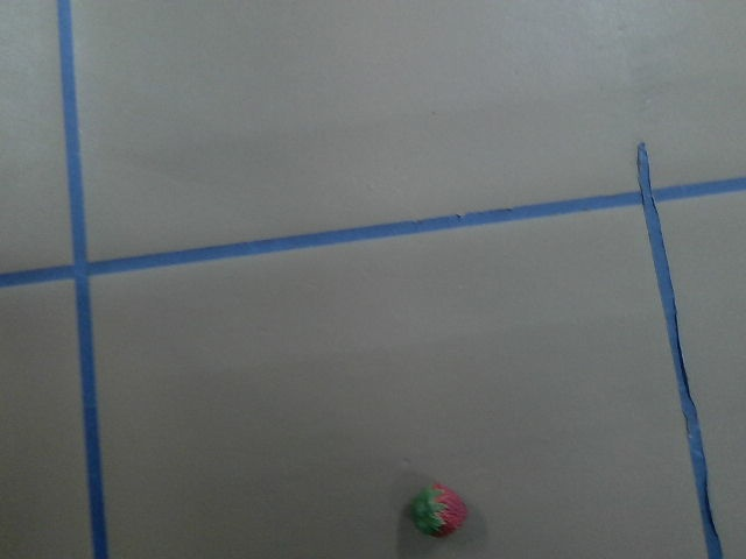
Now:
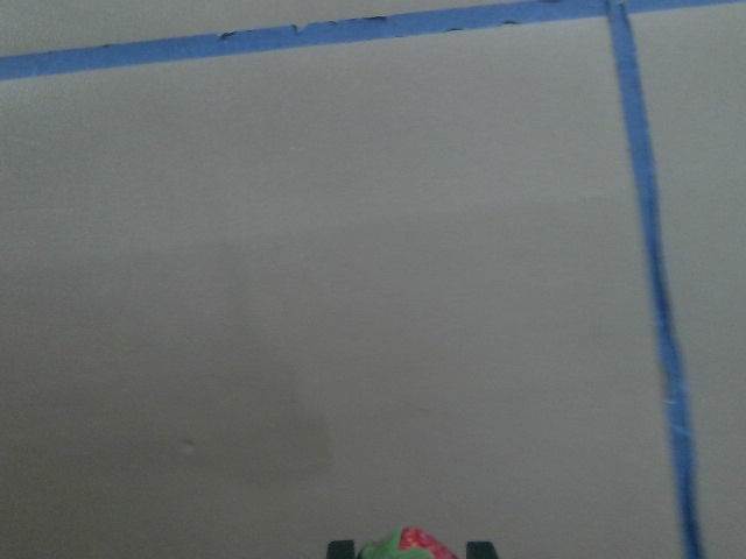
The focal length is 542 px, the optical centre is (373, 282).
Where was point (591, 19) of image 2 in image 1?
[633, 206]
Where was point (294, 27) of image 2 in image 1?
[457, 216]
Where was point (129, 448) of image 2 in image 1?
[372, 464]
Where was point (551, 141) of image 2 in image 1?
[612, 280]
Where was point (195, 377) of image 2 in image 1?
[408, 422]
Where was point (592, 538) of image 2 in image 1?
[647, 520]
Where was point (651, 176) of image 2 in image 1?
[673, 300]
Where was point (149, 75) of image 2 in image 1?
[376, 246]
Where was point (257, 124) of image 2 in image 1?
[438, 273]
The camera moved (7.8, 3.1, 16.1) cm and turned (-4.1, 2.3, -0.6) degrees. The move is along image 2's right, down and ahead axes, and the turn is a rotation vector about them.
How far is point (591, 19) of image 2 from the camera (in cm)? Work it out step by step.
Same point in image 1: (633, 206)
Lens distortion: small
Without the rotation = (633, 206) rotated by (4.1, -2.3, 0.6) degrees = (611, 170)
Parallax in y = 170 - 19 = 151 px
Pixels from centre = 170 - 282 = -112 px
Depth = (focal length · move down - pixels from centre · move ahead) / parallax = (542 · 3.1 - (-112) · 16.1) / 151 = (1680.2 - (-1803.2)) / 151 = 3483.4 / 151 = 23.1 cm
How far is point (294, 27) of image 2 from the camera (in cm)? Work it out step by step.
Same point in image 1: (457, 216)
Lens distortion: small
Without the rotation = (457, 216) rotated by (4.1, -2.3, 0.6) degrees = (437, 177)
Parallax in y = 177 - 27 = 150 px
Pixels from centre = 177 - 282 = -105 px
Depth = (focal length · move down - pixels from centre · move ahead) / parallax = (542 · 3.1 - (-105) · 16.1) / 150 = (1680.2 - (-1690.5)) / 150 = 3370.7 / 150 = 22.5 cm
